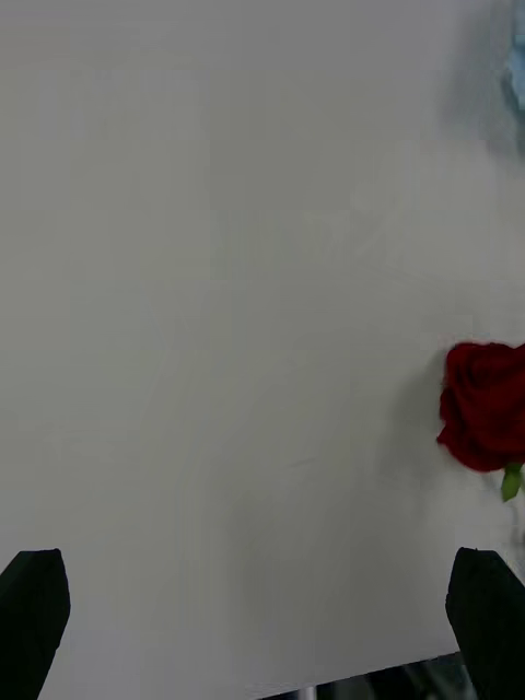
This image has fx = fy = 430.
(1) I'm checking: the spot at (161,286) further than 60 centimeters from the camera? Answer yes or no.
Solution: no
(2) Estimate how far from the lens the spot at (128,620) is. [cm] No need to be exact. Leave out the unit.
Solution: 25
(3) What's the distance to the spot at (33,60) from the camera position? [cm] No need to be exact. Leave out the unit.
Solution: 26
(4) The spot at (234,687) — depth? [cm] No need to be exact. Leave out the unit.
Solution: 26
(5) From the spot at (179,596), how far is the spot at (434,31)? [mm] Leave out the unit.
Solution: 432
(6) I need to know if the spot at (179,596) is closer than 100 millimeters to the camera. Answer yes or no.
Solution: no
